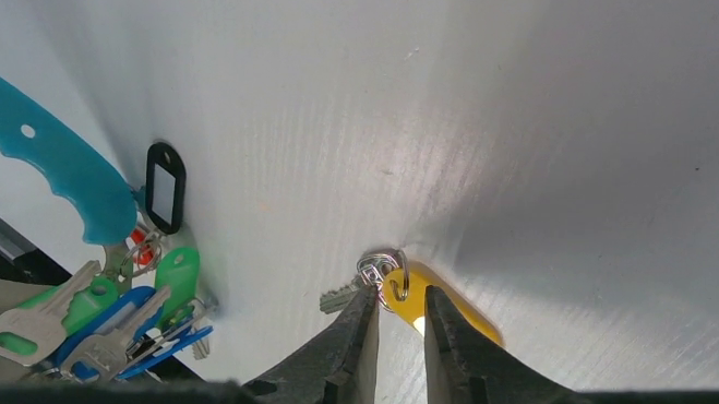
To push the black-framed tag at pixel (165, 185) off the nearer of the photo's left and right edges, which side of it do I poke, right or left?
Right.
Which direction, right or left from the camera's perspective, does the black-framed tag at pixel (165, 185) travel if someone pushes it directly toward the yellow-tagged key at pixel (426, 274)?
Right.
